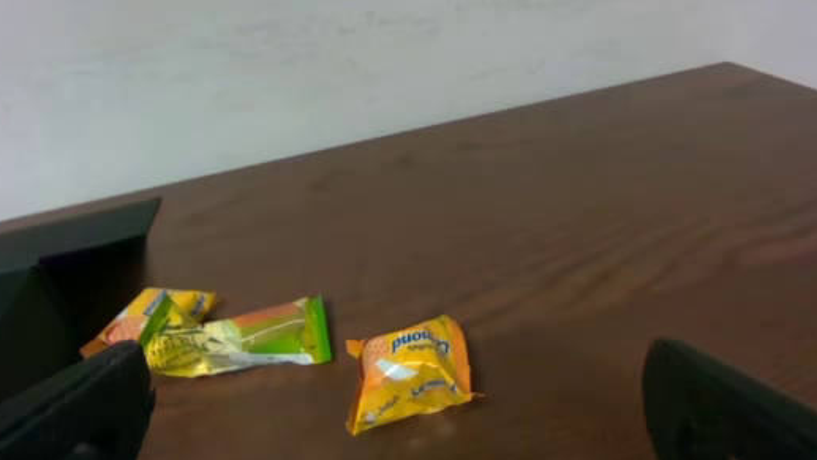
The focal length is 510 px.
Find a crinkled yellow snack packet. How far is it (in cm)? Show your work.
Pixel: (413, 361)
Edge pixels: (361, 385), (466, 356)
Size in the image = sqrt((466 - 361)**2 + (385 - 356)**2) = 109 px
Actual size ~ 6.0 cm
Distance from the camera = focal length * actual size / size in the image = 510 * 6.0 / 109 = 28.1 cm
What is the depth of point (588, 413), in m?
0.268
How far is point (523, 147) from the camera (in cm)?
54.5
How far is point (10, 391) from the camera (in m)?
0.280
